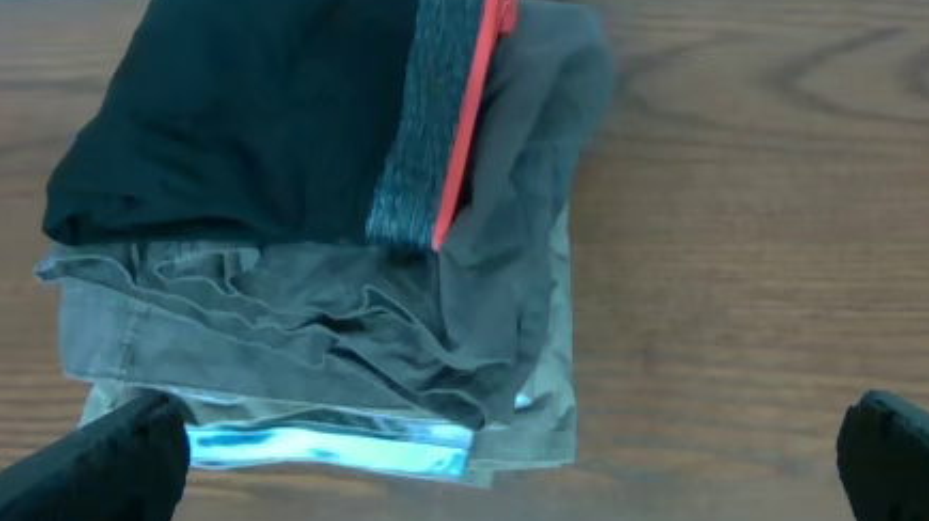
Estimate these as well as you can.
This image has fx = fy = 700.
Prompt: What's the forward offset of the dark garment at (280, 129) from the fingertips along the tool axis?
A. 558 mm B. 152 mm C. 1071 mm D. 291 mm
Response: D. 291 mm

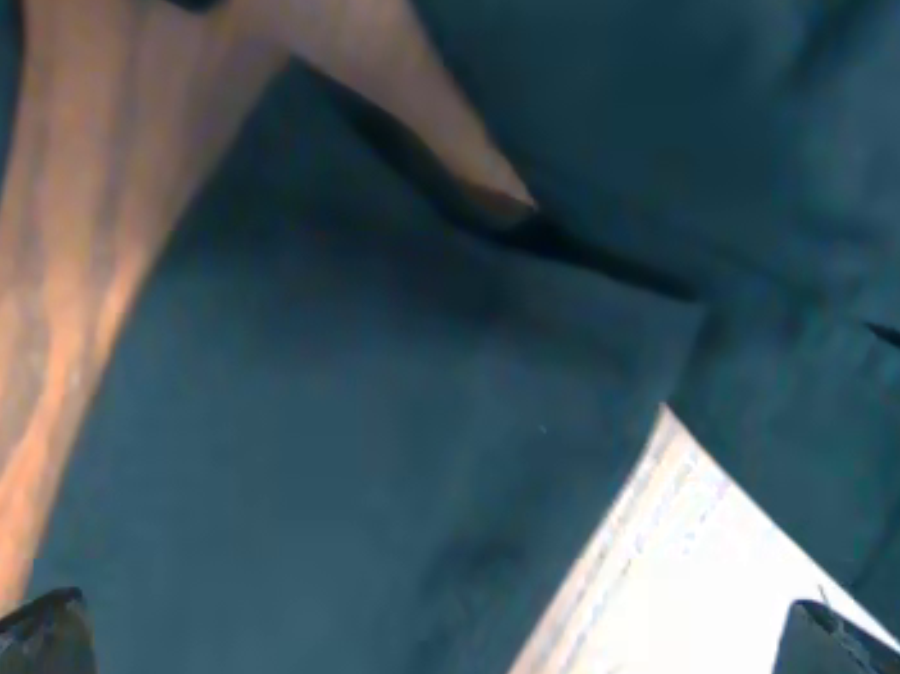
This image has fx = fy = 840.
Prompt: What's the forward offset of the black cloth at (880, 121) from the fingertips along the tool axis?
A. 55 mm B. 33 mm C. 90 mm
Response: C. 90 mm

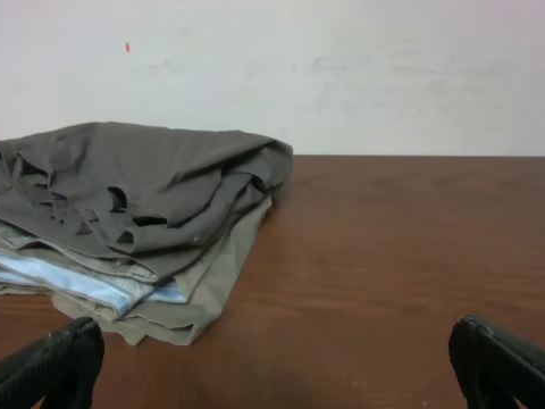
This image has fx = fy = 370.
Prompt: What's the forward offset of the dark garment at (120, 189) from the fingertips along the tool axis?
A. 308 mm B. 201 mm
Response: B. 201 mm

